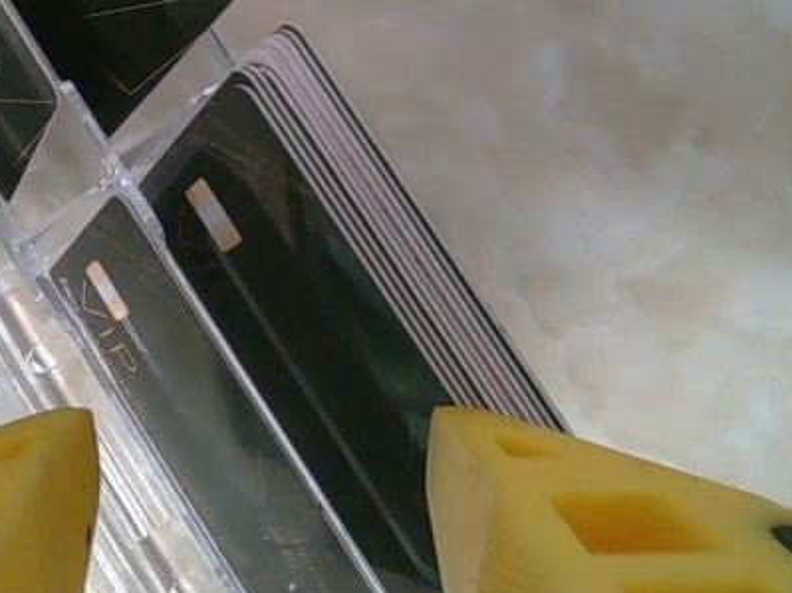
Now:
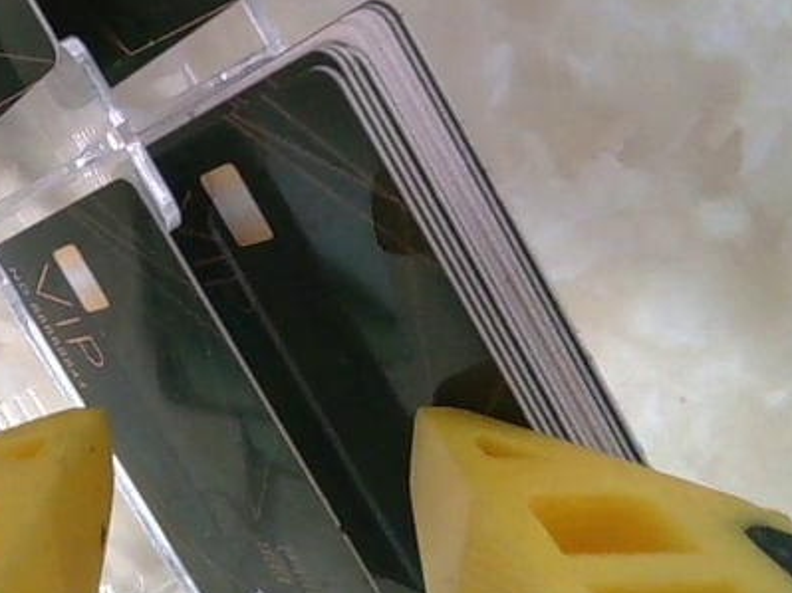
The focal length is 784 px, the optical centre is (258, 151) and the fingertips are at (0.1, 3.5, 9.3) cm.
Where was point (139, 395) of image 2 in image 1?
[169, 398]
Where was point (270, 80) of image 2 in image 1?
[213, 101]
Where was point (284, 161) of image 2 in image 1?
[236, 171]
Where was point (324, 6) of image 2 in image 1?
[367, 27]
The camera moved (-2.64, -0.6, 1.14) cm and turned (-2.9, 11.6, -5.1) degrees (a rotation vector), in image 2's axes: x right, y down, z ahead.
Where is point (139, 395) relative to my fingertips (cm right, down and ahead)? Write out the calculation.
In image 1: (169, 398)
Lens distortion: small
With the camera's turn undone = (169, 398) rotated by (2.9, -11.6, 5.1) degrees = (-16, 349)
Disparity in x = -16 − 139 = -155 px
Pixels from centre = -16 − 258 = -274 px
Depth = (focal length × move right − pixels from centre × move ahead) / disparity = (784 × (-2.64) − (-274) × 1.14) / (-155) = (-2069.76 − (-312.36)) / (-155) = -1757.4 / (-155) = 11.3 cm
Right of the camera = (x − centre x) × depth / focal length = (139 − 258) × 11.3 / 784 = -1.7 cm
Down from the camera = (y − centre y) × depth / focal length = (395 − 151) × 11.3 / 784 = 3.5 cm
Offset = (right, down, depth) − fingertips = (-1.7, 3.5, 11.3) − (0.1, 3.5, 9.3) = (-1.8, 0.0, 2.0) cm
Between the fingers? no
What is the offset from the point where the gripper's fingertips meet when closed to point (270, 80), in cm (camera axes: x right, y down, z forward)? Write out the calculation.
In image 1: (213, 101)
Lens distortion: small
With the camera's turn undone = (213, 101) rotated by (2.9, -11.6, 5.1) degrees = (56, 47)
Disparity in x = 56 − 270 = -214 px
Pixels from centre = 56 − 258 = -202 px
Depth = (focal length × move right − pixels from centre × move ahead) / disparity = (784 × (-2.64) − (-202) × 1.14) / (-214) = (-2069.76 − (-230.28)) / (-214) = -1839.48 / (-214) = 8.6 cm
Right of the camera = (x − centre x) × depth / focal length = (270 − 258) × 8.6 / 784 = 0.1 cm
Down from the camera = (y − centre y) × depth / focal length = (80 − 151) × 8.6 / 784 = -0.8 cm
Offset = (right, down, depth) − fingertips = (0.1, -0.8, 8.6) − (0.1, 3.5, 9.3) = (0.0, -4.3, -0.7) cm
Between the fingers? no
